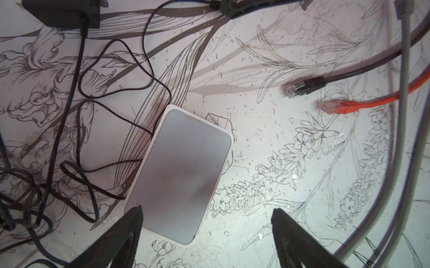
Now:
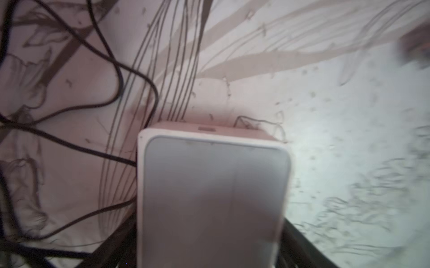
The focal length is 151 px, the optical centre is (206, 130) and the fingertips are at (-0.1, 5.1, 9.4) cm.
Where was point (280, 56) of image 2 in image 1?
[228, 86]
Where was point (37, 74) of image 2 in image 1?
[104, 80]
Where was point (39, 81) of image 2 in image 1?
[104, 84]
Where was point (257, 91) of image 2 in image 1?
[217, 101]
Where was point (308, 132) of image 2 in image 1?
[244, 124]
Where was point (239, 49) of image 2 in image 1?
[210, 81]
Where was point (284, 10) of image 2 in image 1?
[230, 68]
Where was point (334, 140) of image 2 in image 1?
[257, 130]
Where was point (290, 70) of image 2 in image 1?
[233, 93]
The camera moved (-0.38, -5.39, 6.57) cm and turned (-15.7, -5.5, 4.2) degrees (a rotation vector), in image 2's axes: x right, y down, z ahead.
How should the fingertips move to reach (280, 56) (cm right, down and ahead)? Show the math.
Same point in image 1: (228, 86)
Lens distortion: small
Corrected for the turn = (228, 86) rotated by (15.7, 5.5, -4.2) degrees = (242, 32)
Shift in x = 242 − 280 = -38 px
Pixels from centre = 242 − 206 = 36 px
Depth = (focal length × move right − pixels from centre × move ahead) / shift = (151 × (-0.38) − 36 × 6.57) / (-38) = (-57.38 − 236.52) / (-38) = -293.9 / (-38) = 7.7 cm
Right of the camera ≈ 3.8 cm
Down from the camera ≈ -3.6 cm
From the fingertips = (right, down, depth) − fingertips = (3.8, -3.6, 7.7) − (-0.1, 5.1, 9.4) = (3.9, -8.7, -1.7) cm
Is that point where the fingertips would close? no
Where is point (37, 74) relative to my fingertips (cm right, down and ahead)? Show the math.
Same point in image 1: (104, 80)
Lens distortion: small
Corrected for the turn = (104, 80) rotated by (15.7, 5.5, -4.2) degrees = (107, 41)
Shift in x = 107 − 37 = 70 px
Pixels from centre = 107 − 206 = -99 px
Depth = (focal length × move right − pixels from centre × move ahead) / shift = (151 × (-0.38) − (-99) × 6.57) / 70 = (-57.38 − (-650.43)) / 70 = 593.05 / 70 = 8.5 cm
Right of the camera = (x − centre x) × depth / focal length = (37 − 206) × 8.5 / 151 = -9.5 cm
Down from the camera = (y − centre y) × depth / focal length = (74 − 130) × 8.5 / 151 = -3.2 cm
From the fingertips = (right, down, depth) − fingertips = (-9.5, -3.2, 8.5) − (-0.1, 5.1, 9.4) = (-9.4, -8.3, -0.9) cm
Is that point where the fingertips would close? no
